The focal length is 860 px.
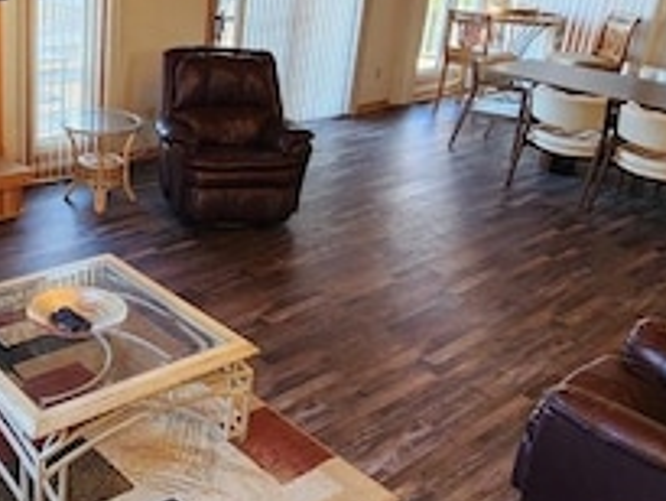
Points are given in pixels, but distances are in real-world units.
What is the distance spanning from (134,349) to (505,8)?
647 centimetres

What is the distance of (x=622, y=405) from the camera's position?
3027mm

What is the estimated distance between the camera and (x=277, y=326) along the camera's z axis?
4.12m

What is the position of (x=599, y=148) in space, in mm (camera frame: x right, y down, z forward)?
(1543, -652, 5939)

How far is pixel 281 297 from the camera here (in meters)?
4.39

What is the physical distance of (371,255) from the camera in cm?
502

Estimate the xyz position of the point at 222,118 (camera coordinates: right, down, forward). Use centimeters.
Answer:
(-70, -81, 529)

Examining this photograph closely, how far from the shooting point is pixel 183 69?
5259 millimetres

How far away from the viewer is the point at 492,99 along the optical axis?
272 inches

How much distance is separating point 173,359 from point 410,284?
1.96m

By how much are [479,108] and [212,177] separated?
2.70 metres

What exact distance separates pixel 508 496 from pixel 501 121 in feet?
16.4

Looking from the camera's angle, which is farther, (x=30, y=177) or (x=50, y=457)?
(x=30, y=177)

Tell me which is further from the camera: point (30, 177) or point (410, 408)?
point (30, 177)

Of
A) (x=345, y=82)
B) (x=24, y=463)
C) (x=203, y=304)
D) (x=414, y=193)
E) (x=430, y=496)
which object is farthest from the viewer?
(x=345, y=82)

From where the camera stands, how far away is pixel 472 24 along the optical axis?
7.80m

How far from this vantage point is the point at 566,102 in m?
5.82

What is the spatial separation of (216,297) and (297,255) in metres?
0.74

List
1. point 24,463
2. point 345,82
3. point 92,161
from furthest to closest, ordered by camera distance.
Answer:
point 345,82, point 92,161, point 24,463

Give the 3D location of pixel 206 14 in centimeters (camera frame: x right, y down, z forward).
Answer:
(-93, -171, 615)

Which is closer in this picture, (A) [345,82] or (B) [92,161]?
(B) [92,161]

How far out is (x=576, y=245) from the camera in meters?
5.53

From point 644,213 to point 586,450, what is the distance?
12.1 feet
